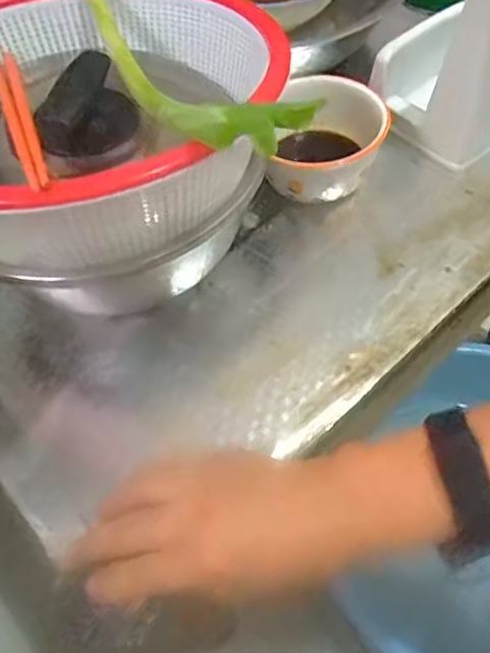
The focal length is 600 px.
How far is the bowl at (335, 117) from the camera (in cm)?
49.8
